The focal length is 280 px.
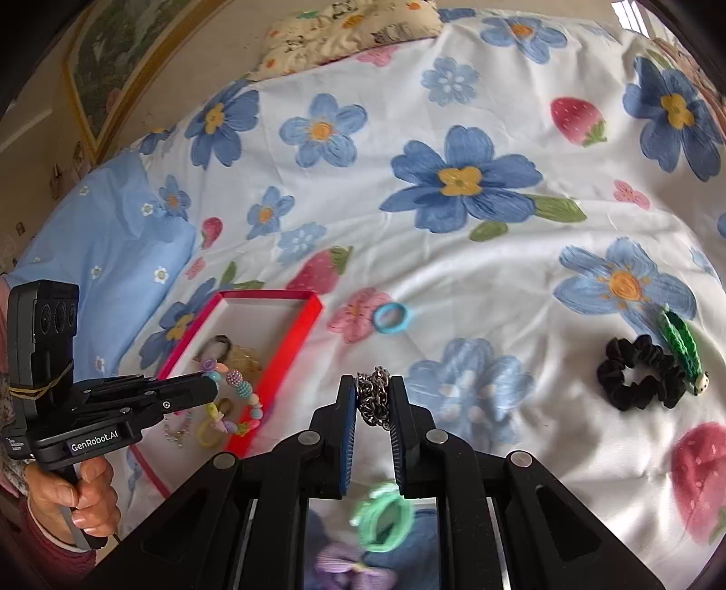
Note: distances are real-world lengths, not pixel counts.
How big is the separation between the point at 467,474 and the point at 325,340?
0.266 metres

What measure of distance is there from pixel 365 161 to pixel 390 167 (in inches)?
2.10

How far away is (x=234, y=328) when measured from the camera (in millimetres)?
372

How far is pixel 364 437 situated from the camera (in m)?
0.209

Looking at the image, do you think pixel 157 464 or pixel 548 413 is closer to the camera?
pixel 548 413

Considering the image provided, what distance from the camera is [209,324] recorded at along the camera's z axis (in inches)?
15.72

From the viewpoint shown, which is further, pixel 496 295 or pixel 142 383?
pixel 496 295

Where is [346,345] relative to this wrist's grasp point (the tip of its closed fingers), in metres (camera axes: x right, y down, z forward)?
(-0.025, 0.000, 0.170)

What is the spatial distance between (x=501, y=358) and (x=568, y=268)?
0.139 m

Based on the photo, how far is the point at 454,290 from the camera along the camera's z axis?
0.283 m

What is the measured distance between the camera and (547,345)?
0.654 feet

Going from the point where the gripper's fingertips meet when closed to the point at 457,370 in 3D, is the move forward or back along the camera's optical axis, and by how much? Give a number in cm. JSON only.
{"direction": "forward", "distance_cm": 9.5}

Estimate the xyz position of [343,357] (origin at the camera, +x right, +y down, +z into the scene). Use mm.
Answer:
(-26, 48, 287)

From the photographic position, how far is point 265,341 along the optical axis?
330mm

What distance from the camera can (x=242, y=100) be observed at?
452 mm

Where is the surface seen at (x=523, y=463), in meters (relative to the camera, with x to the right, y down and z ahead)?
(0.045, 0.044, 0.063)

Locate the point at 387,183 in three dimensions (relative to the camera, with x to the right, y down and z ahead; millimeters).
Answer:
(37, -247, 502)

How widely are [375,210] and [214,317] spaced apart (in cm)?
33.1

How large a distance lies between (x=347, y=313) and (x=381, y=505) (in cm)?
22.6

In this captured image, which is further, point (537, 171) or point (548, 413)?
point (537, 171)

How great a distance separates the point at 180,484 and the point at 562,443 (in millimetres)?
366

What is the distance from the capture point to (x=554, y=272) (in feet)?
0.821

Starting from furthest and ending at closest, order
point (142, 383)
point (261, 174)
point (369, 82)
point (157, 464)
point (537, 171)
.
point (261, 174) > point (369, 82) > point (537, 171) > point (157, 464) > point (142, 383)

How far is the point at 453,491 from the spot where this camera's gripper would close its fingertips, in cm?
7.6

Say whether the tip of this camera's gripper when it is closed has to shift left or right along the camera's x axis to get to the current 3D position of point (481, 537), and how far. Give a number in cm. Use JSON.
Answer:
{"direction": "right", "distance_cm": 2.2}

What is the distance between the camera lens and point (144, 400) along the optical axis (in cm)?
12.4

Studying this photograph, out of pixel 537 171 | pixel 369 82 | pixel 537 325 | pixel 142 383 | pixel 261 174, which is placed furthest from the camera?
pixel 261 174
